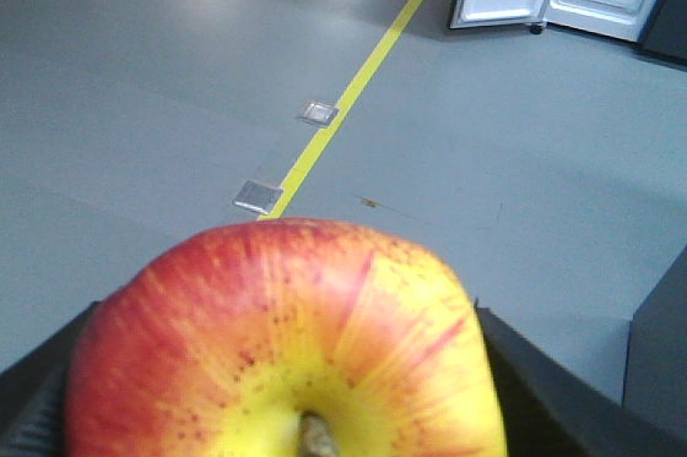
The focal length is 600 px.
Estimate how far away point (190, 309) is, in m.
0.090
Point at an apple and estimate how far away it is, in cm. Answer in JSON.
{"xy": [290, 364], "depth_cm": 8.9}
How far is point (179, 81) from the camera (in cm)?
220.2
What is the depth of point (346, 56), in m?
2.316
